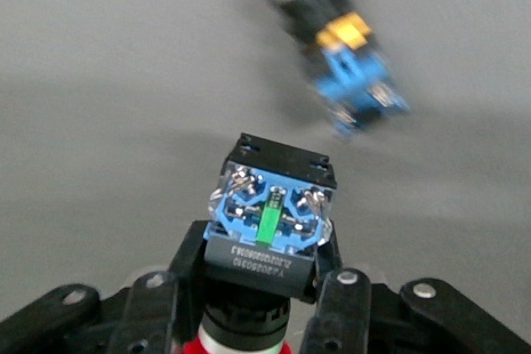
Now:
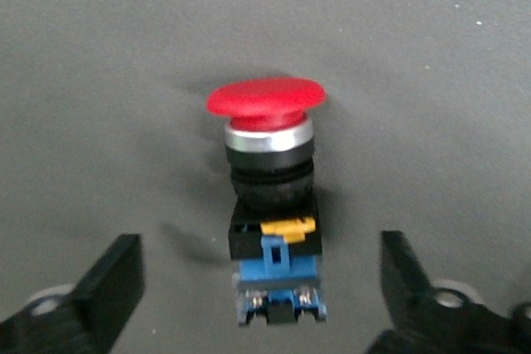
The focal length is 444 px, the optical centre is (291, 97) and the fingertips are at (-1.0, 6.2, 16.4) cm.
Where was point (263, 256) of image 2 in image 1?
[334, 71]
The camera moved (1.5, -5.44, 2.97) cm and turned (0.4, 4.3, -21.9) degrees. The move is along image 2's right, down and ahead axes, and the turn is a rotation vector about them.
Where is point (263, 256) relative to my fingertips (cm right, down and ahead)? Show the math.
Same point in image 1: (334, 71)
Lens distortion: small
Corrected for the turn = (334, 71) rotated by (-0.4, -4.3, 21.9) degrees = (307, 86)
Disparity in y = 86 - 256 = -170 px
Pixels from centre = 86 - 97 = -11 px
Depth = (focal length * move down - pixels from centre * move ahead) / disparity = (444 * (-5.44) - (-11) * 2.97) / (-170) = (-2415.36 - (-32.67)) / (-170) = -2382.69 / (-170) = 14.0 cm
Right of the camera = (x - centre x) * depth / focal length = (263 - 291) * 14.0 / 444 = -0.9 cm
Down from the camera = (y - centre y) * depth / focal length = (256 - 97) * 14.0 / 444 = 5.0 cm
From the fingertips = (right, down, depth) - fingertips = (-0.9, 5.0, 14.0) - (-1.0, 6.2, 16.4) = (0.1, -1.2, -2.4) cm
Between the fingers? maybe
